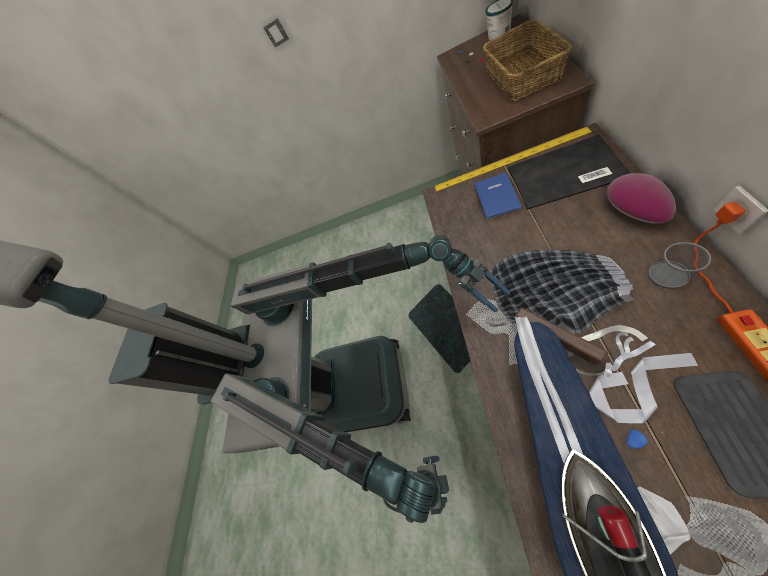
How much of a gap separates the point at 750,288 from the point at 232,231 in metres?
2.865

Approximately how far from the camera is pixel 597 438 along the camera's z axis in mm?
573

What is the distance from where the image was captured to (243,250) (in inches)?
103.27

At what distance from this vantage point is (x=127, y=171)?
6.002 feet

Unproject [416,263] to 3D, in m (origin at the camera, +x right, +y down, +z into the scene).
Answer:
(0.093, -0.070, 0.783)

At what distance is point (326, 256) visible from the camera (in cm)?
237.4

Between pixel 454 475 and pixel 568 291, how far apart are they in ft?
3.607

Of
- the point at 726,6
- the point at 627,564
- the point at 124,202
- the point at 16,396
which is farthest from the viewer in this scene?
the point at 124,202

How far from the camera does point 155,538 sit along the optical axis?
5.152ft

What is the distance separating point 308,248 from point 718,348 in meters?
2.433

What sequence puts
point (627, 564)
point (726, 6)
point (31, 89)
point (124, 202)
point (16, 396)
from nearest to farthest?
point (627, 564) → point (726, 6) → point (16, 396) → point (31, 89) → point (124, 202)

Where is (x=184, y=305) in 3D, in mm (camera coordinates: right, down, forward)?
(-1558, 137, 2132)

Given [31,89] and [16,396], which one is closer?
[16,396]

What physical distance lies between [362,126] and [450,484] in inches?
83.00

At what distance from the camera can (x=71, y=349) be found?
1.469 metres

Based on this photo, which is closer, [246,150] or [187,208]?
[246,150]

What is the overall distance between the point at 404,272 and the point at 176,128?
167.4 centimetres

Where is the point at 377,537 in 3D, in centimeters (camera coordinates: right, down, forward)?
(-3.2, 124.3, 136.0)

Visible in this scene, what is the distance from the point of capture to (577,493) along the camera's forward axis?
20.64 inches

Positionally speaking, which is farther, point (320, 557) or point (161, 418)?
point (161, 418)

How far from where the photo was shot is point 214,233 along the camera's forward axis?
2.393m

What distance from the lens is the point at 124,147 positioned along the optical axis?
169.8 centimetres

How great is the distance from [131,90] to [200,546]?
8.677 feet
